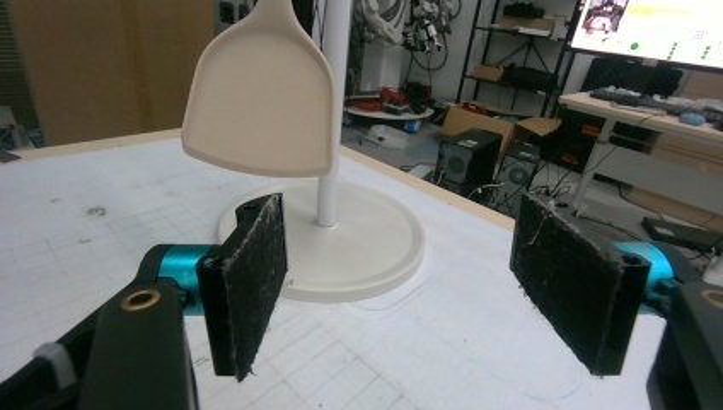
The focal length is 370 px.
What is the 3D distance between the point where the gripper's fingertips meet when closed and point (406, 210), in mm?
317

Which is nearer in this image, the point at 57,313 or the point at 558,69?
the point at 57,313

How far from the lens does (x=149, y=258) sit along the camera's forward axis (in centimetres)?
7.6

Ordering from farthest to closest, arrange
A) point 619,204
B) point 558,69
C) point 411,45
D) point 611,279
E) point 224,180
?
point 411,45
point 558,69
point 619,204
point 224,180
point 611,279

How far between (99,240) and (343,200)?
0.242 metres

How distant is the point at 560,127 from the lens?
262.9 cm

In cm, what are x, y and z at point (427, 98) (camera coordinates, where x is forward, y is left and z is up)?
(334.9, -59.4, 95.8)

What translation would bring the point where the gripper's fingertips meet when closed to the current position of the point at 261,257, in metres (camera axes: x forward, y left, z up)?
(-0.027, 0.032, -0.006)

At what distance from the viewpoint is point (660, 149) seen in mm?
2021

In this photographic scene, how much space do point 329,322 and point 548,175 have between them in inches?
100.16

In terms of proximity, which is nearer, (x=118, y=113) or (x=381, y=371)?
(x=381, y=371)

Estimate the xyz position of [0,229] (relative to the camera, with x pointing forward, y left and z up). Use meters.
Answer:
(0.338, 0.330, -0.023)

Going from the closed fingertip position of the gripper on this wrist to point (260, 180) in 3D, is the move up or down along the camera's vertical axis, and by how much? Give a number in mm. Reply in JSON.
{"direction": "up", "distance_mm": 38}

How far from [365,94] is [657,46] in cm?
201.2

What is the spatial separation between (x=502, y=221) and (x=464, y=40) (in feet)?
10.302

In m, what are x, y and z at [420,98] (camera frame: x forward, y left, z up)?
(3.296, -0.524, 0.943)

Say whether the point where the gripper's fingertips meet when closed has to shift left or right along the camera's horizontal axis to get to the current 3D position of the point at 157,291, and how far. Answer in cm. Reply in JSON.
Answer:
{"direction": "left", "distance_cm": 4.4}

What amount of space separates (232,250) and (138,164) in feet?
1.632

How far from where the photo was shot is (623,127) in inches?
87.12

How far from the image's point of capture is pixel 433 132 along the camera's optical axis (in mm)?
3119

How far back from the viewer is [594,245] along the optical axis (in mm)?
72

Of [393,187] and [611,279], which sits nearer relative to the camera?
[611,279]

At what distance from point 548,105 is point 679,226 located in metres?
1.222

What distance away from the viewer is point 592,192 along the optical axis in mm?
2349

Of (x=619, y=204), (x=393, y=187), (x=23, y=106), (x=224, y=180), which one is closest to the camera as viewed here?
(x=224, y=180)

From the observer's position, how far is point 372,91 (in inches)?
121.45

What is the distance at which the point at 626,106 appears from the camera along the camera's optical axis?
1.337m
